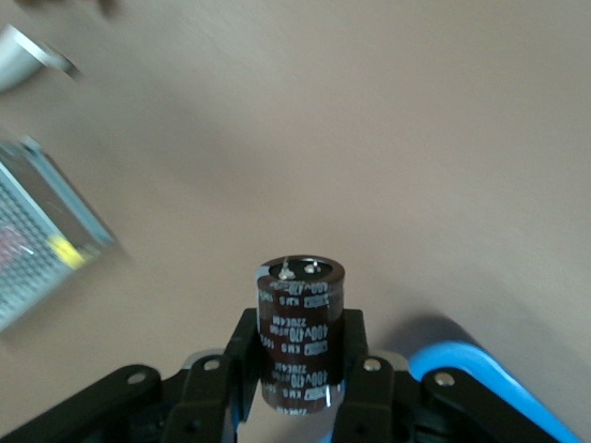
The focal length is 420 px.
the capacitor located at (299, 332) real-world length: 5.3 cm
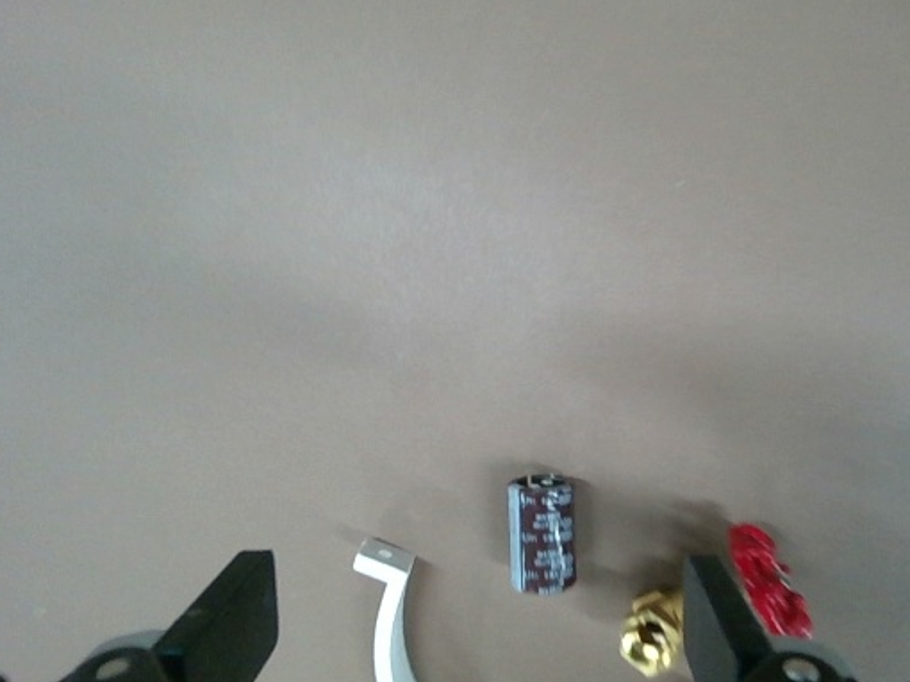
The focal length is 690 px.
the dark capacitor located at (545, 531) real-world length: 5.1 cm
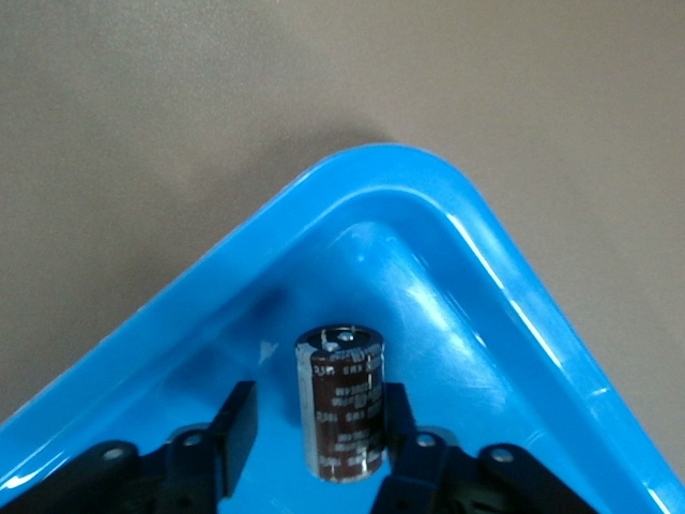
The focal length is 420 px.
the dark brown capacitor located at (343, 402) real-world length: 5.1 cm
